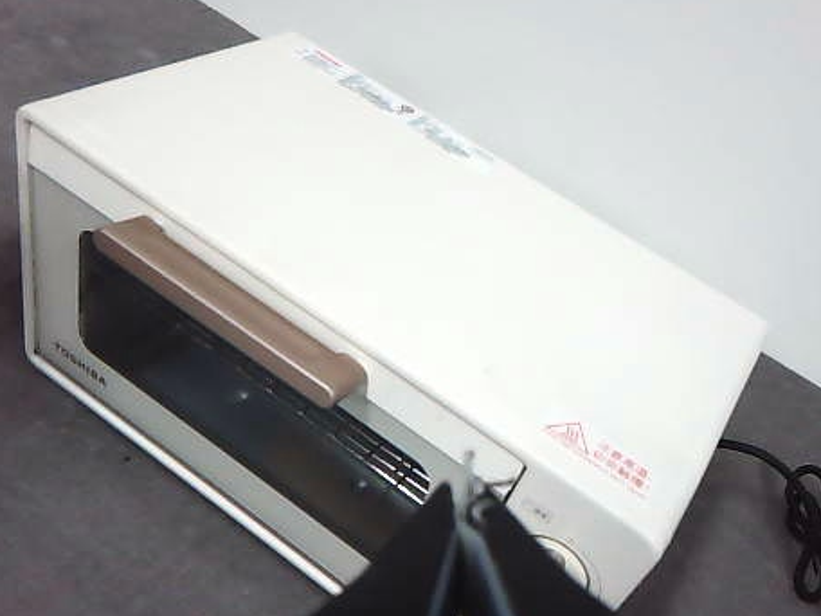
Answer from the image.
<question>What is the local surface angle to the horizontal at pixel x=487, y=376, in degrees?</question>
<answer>About 2°.</answer>
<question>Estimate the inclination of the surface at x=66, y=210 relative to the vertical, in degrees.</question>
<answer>About 2°.</answer>
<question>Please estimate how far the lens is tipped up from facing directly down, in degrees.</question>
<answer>About 52°.</answer>
